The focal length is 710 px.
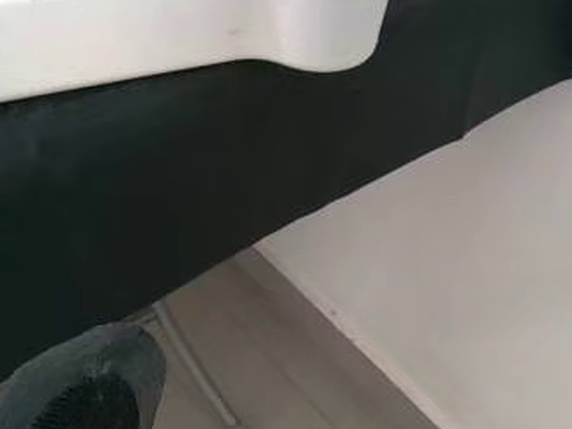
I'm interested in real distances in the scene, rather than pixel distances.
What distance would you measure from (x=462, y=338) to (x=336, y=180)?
0.487 meters

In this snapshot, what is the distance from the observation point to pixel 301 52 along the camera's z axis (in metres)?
0.285

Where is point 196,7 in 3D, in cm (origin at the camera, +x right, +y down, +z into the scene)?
(-3.1, -7.3, 25.6)

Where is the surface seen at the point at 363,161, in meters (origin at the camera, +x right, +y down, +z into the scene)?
(0.044, -0.028, 0.387)

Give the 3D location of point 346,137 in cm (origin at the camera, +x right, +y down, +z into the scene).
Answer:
(3.2, -3.9, 36.1)

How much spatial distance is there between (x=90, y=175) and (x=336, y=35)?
109mm

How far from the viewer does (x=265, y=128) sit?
1.032ft

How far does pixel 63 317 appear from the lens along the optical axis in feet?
0.954

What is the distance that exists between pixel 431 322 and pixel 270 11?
2.024 ft

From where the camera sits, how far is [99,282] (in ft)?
0.962

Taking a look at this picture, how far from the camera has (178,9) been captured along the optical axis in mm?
253

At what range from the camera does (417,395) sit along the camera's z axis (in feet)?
2.898

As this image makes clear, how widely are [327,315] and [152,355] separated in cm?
86.3

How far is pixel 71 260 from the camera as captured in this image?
0.278 m

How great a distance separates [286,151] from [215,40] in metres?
0.077

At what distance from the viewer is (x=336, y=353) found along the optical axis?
0.952m

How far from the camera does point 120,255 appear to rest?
294 millimetres
